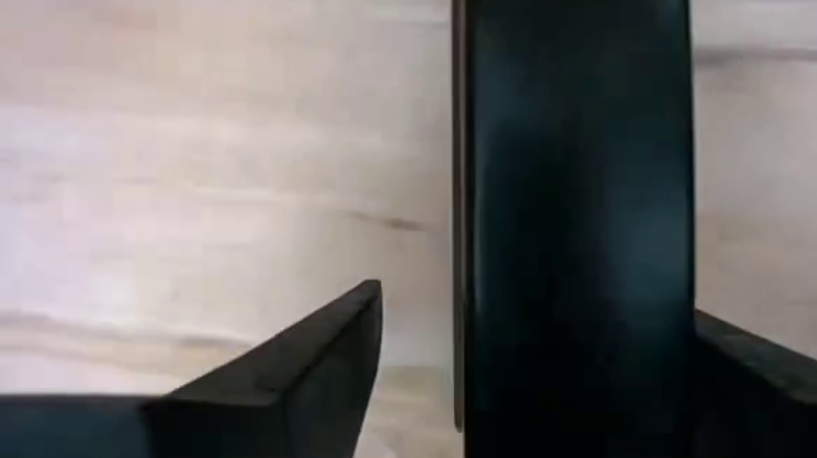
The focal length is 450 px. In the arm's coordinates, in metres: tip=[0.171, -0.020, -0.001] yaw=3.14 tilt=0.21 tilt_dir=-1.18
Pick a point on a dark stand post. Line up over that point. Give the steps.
Dark stand post: pixel (575, 202)
Spot straight below the gripper: (493, 292)
Error right in the image ≈ 0.011 m
Error up in the image ≈ 0.027 m
Image right, in the arm's axes = (cos(yaw), sin(yaw)) = (cos(3.14), sin(3.14)) = (-1.000, 0.002)
Image up, in the arm's axes = (-sin(yaw), cos(yaw)) = (-0.002, -1.000)
Move = error right × image right + error up × image up = 0.011 × (-1.000, 0.002) + 0.027 × (-0.002, -1.000) = (-0.011, -0.027) m
New position = tip + move = (0.171, -0.020) + (-0.011, -0.027) = (0.160, -0.047) m
Length of the move = √((-0.011)² + (-0.027)²) = 0.029 m
Lined up already (within 0.02 m)? 0.029 ≥ 0.02, so no
